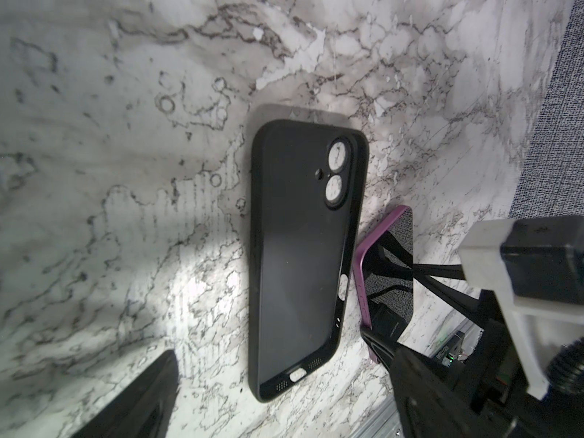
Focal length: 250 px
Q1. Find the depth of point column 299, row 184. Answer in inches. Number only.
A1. 5.1

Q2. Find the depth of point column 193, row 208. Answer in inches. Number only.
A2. 3.9

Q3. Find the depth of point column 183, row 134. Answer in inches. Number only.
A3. 3.6

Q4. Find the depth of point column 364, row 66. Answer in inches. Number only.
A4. 5.8

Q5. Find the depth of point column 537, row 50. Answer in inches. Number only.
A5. 14.5

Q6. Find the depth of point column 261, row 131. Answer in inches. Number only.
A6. 4.3

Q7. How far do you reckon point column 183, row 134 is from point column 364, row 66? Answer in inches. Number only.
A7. 4.5

